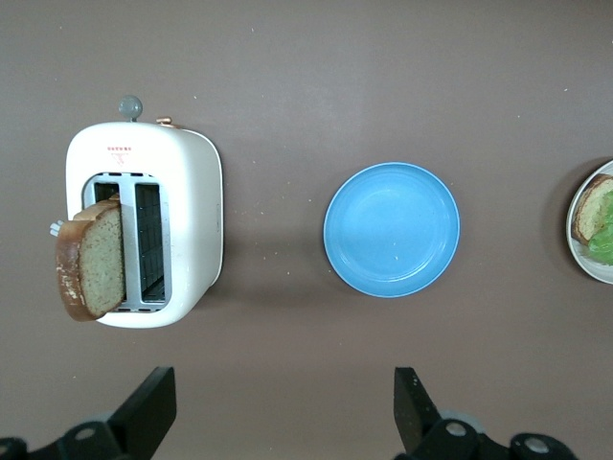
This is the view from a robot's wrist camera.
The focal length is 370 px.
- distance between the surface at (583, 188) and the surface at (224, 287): 0.552 metres.
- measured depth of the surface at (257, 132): 0.530 metres.
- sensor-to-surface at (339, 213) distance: 0.543 metres.
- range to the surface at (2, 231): 0.545 metres.
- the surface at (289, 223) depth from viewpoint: 0.555 metres.
